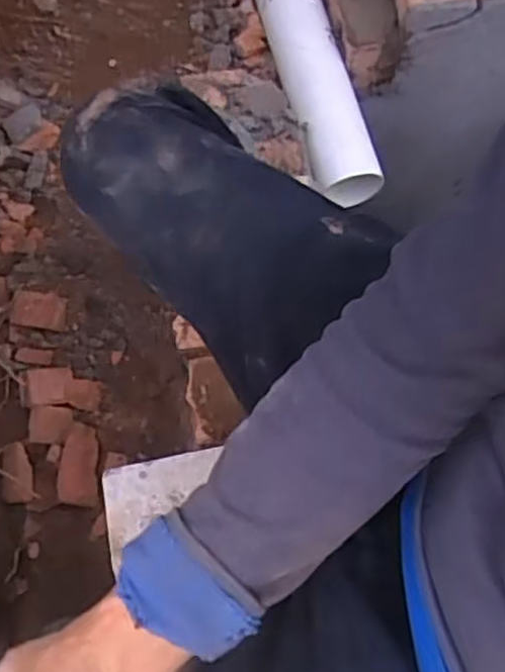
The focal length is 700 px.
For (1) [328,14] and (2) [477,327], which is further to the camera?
(1) [328,14]

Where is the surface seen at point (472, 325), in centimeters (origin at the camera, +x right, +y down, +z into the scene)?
(10.1, -0.5, 31.9)

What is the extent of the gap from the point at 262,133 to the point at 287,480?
0.850m

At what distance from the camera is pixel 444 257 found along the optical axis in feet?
1.066

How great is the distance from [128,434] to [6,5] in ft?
2.449

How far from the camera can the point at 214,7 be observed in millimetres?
1245

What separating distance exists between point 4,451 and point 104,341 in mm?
217

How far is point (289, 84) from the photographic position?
3.821ft

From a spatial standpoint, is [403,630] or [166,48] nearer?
[403,630]

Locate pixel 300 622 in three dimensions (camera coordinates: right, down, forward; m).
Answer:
(0.031, 0.186, 0.456)

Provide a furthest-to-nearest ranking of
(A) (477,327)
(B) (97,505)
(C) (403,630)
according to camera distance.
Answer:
1. (B) (97,505)
2. (C) (403,630)
3. (A) (477,327)

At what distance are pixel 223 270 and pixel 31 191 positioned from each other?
761 mm

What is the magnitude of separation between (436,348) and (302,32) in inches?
37.61

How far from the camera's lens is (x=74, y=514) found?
3.357ft

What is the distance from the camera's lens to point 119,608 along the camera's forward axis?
0.381 m

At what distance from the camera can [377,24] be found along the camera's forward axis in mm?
1101

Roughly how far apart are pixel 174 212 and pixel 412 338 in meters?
0.214

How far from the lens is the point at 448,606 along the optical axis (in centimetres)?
41.3

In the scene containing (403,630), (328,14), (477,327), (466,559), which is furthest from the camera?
(328,14)

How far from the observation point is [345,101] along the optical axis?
118.5 cm

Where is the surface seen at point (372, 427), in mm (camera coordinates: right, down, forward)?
(61, 47, 355)

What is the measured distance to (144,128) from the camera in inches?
19.26

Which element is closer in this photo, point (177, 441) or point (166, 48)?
point (177, 441)
